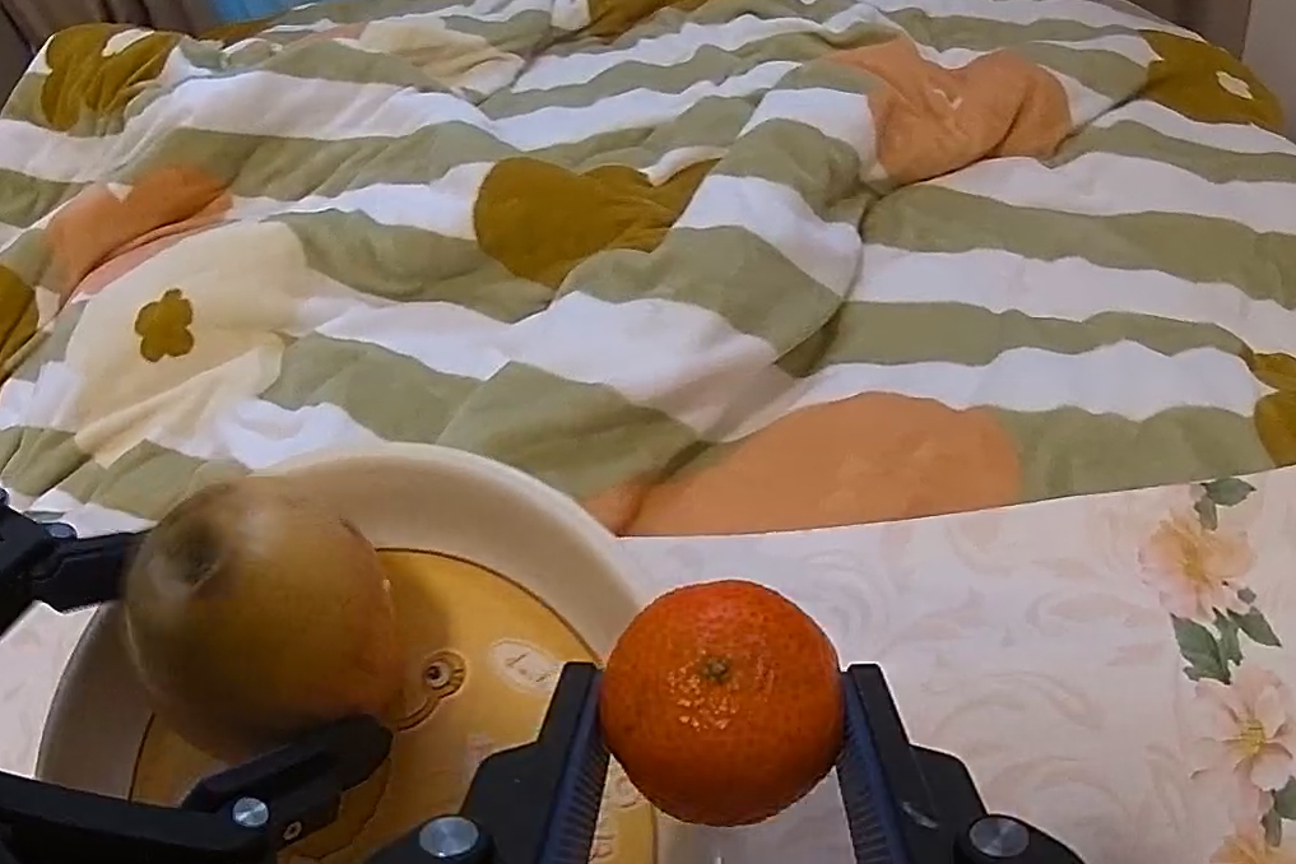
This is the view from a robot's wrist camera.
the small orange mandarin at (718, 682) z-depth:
10.4 centimetres
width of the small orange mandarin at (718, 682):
3.5 centimetres
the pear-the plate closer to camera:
the pear
